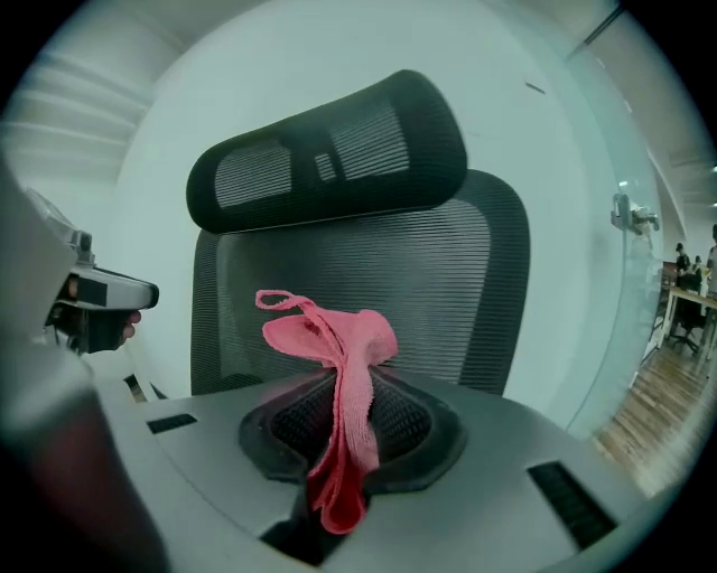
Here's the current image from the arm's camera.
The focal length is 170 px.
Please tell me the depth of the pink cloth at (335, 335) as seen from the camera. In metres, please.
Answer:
0.101 m.
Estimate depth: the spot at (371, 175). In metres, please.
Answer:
0.141 m.
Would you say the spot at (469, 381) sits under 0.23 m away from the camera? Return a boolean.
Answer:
True
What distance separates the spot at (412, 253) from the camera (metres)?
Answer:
0.167 m.
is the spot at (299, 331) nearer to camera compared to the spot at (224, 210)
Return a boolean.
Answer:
True
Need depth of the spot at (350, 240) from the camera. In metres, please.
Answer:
0.187 m.
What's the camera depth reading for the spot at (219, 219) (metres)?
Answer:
0.202 m.
